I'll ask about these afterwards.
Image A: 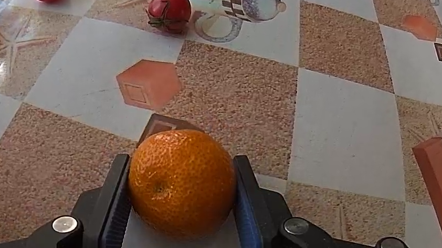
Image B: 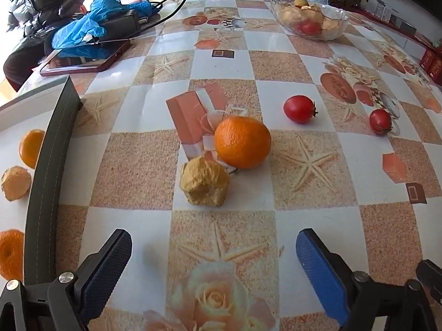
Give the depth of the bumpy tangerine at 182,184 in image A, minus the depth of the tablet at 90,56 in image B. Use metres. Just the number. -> -0.149
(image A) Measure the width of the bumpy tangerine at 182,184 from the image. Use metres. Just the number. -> 0.035
